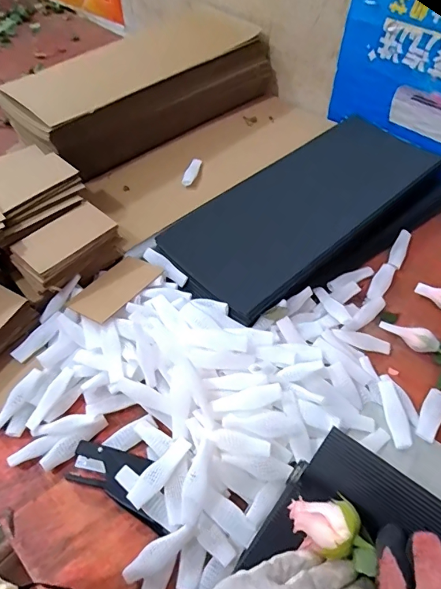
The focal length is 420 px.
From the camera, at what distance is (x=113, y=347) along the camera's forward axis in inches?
23.21

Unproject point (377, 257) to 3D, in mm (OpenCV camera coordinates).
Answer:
(279, -66, 753)

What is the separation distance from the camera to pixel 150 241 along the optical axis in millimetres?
718

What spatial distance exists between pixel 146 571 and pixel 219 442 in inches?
5.95

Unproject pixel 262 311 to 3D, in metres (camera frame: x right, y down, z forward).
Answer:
(0.062, 0.025, 0.620)

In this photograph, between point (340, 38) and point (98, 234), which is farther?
point (340, 38)

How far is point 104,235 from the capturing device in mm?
656

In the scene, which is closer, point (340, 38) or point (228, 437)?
point (228, 437)

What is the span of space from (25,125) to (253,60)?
541 mm

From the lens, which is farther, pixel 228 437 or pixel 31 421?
pixel 31 421

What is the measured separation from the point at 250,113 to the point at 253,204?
0.314m

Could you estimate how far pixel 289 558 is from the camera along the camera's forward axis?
330 mm

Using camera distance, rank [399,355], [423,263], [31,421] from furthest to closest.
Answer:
[423,263] → [399,355] → [31,421]

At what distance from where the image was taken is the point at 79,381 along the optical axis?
1.959 ft

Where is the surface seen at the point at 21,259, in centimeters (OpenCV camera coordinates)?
(-30.0, -5.3, 63.0)

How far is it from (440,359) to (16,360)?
62.8 cm

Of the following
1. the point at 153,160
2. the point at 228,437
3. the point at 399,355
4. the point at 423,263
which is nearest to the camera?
the point at 228,437

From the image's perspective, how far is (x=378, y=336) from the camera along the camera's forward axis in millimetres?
656

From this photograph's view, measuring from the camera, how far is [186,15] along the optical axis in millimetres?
1213

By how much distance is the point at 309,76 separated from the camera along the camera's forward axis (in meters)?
0.985

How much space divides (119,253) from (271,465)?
16.43 inches

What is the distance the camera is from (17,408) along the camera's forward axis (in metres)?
0.574

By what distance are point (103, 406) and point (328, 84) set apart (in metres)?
0.841
